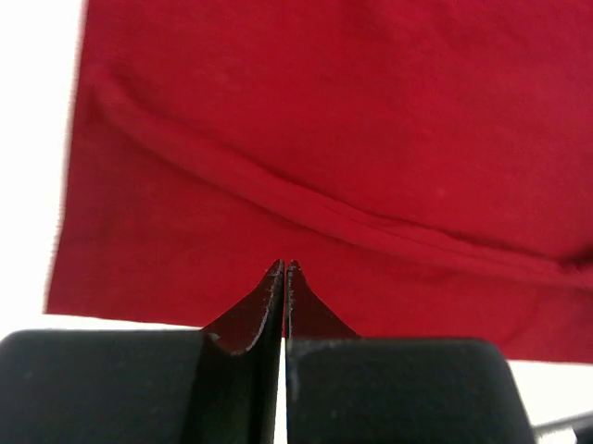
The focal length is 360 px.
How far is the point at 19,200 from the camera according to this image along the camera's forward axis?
19.2 cm

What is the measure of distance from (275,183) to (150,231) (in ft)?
0.262

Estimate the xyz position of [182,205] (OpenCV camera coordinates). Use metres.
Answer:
(-0.071, -0.011, 0.215)

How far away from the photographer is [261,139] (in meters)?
0.219

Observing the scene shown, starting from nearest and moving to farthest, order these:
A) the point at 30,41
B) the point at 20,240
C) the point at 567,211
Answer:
the point at 30,41, the point at 20,240, the point at 567,211

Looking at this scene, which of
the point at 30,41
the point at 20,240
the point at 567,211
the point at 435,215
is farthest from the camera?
the point at 567,211

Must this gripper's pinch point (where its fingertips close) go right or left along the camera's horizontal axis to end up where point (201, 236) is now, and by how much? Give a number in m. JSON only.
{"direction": "left", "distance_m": 0.054}

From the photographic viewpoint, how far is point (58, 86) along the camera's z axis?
18.4 centimetres

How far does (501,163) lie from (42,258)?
0.318 m

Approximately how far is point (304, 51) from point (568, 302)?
0.330m

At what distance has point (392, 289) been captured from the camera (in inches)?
10.74

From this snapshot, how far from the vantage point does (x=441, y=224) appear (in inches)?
10.78

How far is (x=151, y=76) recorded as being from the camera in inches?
7.62

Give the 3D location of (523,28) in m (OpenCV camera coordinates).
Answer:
(0.156, -0.139, 0.251)

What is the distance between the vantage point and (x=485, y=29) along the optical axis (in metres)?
0.243

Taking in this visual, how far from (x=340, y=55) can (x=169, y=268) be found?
168 millimetres

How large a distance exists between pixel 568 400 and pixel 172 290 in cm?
43.2

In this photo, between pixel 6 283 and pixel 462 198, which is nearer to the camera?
pixel 6 283

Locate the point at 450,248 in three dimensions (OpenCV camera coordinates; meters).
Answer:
(0.113, 0.018, 0.275)

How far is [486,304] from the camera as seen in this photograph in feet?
1.003

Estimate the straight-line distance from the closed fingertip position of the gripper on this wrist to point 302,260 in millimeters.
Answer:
98

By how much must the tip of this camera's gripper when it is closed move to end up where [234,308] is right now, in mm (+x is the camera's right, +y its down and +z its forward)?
(-10, -2, -52)

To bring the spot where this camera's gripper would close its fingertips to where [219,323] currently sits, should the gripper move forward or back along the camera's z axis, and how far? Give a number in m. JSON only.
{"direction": "back", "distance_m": 0.063}

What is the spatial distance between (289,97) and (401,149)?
0.279 ft

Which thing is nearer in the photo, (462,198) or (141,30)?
(141,30)

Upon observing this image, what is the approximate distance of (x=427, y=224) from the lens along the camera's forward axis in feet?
0.885

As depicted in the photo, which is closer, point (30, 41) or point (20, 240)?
point (30, 41)
